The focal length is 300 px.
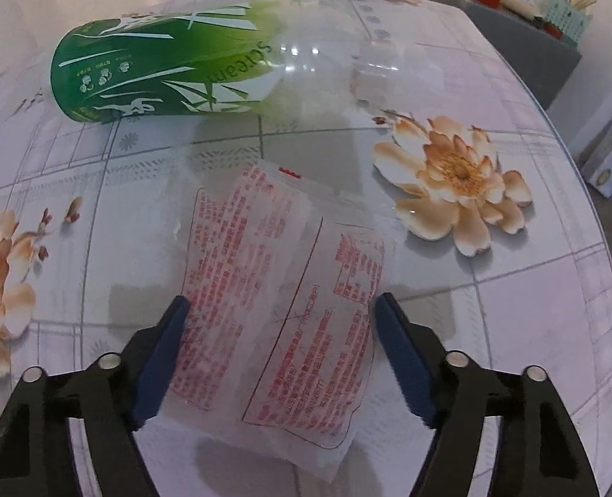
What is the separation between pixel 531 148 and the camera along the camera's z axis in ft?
0.550

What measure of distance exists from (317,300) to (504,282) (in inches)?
3.85

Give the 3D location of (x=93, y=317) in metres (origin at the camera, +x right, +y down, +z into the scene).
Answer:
(-0.095, 0.033, 0.110)

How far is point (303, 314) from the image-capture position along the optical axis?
11.6cm

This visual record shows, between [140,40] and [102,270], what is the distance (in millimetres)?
116

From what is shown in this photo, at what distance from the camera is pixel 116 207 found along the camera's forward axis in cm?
13.0

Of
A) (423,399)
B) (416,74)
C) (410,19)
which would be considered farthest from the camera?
(410,19)

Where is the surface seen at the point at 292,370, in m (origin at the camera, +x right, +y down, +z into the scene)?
(-0.004, 0.047, 0.108)

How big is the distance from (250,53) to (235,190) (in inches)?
2.60

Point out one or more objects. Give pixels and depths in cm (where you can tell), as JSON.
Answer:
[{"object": "flowered table", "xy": [521, 319], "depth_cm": 12.3}, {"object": "grey cabinet", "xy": [516, 34]}, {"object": "clear plastic wrapper", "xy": [278, 295]}, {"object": "empty green-labelled plastic bottle", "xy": [181, 63], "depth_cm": 11.7}]

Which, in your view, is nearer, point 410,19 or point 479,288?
point 479,288

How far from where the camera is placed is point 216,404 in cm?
10.2

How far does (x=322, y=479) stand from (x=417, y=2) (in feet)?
1.393

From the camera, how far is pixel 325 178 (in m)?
0.142

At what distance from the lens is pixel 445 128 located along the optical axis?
6.46 inches

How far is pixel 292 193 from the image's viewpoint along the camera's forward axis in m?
0.136

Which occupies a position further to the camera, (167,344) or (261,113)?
(261,113)

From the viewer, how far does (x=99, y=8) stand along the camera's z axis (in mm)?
544
